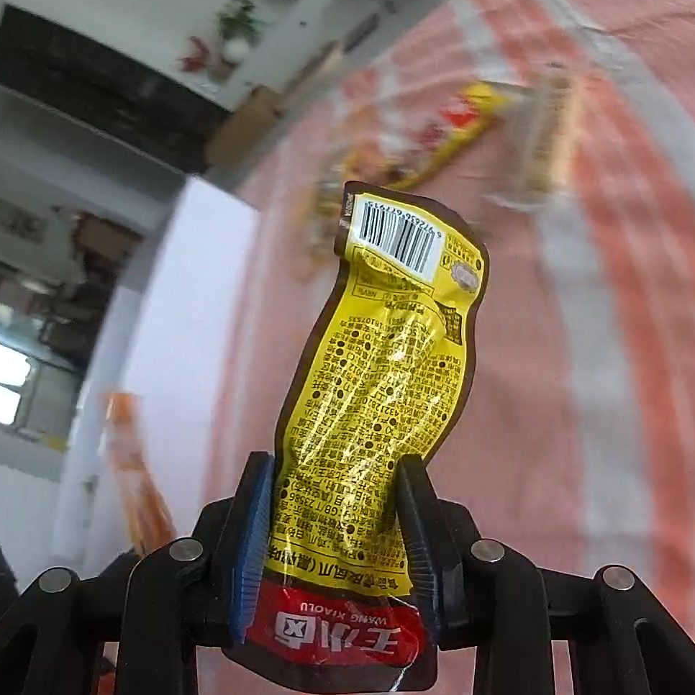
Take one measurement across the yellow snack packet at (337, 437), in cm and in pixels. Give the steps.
Physical size: about 4.5 cm
Endpoints: (276, 428), (435, 452)
Size in the image = sqrt((435 - 276)^2 + (452 - 428)^2) = 161 px
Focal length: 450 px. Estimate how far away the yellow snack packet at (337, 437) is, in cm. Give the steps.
Depth = focal length * physical size / size in the image = 450 * 4.5 / 161 = 12.6 cm
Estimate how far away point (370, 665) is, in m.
0.10
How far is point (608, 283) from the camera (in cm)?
15.1
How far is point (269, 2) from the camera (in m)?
2.10
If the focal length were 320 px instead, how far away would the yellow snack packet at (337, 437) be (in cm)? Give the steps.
Depth = focal length * physical size / size in the image = 320 * 4.5 / 161 = 8.9 cm
